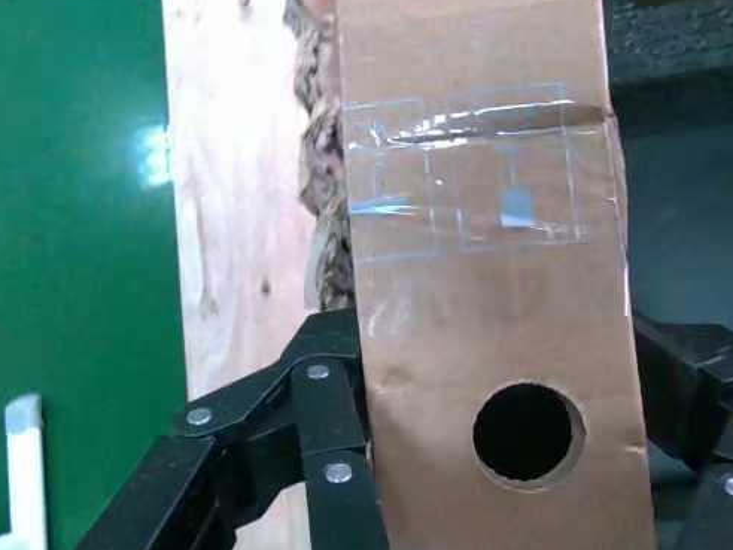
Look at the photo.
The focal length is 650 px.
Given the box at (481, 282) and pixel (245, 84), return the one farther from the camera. I'd go with pixel (245, 84).
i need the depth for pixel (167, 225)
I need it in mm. 481mm, roughly.
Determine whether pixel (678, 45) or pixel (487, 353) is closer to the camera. Pixel (487, 353) is in front.
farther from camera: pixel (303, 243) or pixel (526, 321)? That would be pixel (303, 243).
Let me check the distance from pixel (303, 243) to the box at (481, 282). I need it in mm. The distance is about 324mm.
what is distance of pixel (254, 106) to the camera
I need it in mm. Close to 461mm.
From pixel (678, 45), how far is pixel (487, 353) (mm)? Best guess: 251mm.
